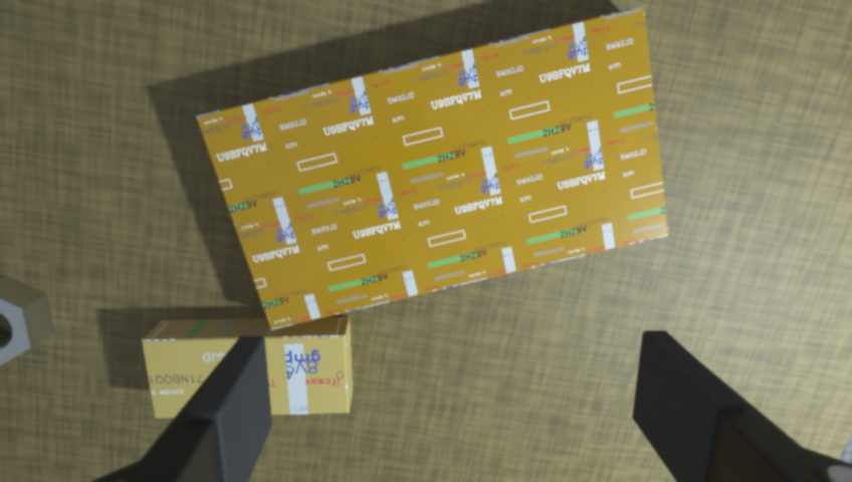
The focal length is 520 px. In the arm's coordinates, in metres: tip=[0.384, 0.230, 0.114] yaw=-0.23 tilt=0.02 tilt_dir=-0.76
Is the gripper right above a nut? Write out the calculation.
Nut: at (23, 317)
Spot straight below the gripper: (425, 223)
Error right in the image ~ -0.207 m
Error up in the image ~ -0.049 m
Image right, in the arm's axes = (cos(yaw), sin(yaw)) = (cos(-0.23), sin(-0.23)) = (0.974, -0.228)
Image up, in the arm's axes = (-sin(yaw), cos(yaw)) = (0.228, 0.974)
Move = error right * image right + error up * image up = -0.207 * (0.974, -0.228) + (-0.049) * (0.228, 0.974) = (-0.213, -0.001) m
Goal = tip + move = (0.384, 0.230) + (-0.213, -0.001) = (0.171, 0.229) m
Length of the move = sqrt((-0.213)**2 + (-0.001)**2) = 0.213 m
Lined up (within 0.02 m)? 0.213 >= 0.02, so no
